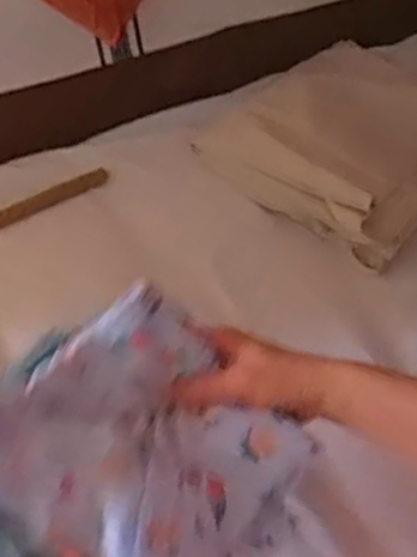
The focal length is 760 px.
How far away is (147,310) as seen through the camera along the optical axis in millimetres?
568

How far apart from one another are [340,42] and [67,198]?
1.344 ft

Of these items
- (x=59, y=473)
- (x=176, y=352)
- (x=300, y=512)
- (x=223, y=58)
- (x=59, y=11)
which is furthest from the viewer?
(x=223, y=58)

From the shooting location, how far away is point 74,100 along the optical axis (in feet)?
2.741

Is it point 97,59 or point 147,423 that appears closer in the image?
point 147,423

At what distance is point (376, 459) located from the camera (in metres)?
0.651

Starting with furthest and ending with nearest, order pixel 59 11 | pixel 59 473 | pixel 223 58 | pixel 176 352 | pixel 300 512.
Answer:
pixel 223 58
pixel 59 11
pixel 300 512
pixel 176 352
pixel 59 473

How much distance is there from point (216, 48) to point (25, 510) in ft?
1.861

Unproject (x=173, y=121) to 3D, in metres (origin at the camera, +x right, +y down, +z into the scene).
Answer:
(-0.039, -0.175, 0.843)

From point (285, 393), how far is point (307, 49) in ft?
1.717

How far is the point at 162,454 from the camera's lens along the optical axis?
0.525 meters

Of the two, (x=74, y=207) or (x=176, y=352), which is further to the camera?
(x=74, y=207)

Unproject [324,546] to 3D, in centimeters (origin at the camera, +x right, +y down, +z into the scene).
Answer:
(9.3, 21.2, 62.6)

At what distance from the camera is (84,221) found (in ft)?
2.636

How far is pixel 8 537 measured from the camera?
46.6 centimetres

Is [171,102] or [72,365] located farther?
[171,102]

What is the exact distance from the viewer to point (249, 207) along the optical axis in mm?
818

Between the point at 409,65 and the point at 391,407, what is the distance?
0.580 m

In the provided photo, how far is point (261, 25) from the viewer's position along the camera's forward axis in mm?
882

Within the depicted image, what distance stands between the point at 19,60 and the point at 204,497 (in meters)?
0.508

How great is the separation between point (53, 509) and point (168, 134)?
18.09 inches

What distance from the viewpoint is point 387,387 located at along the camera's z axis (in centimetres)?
54.6

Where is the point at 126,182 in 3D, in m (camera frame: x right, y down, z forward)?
(-0.087, -0.104, 0.827)
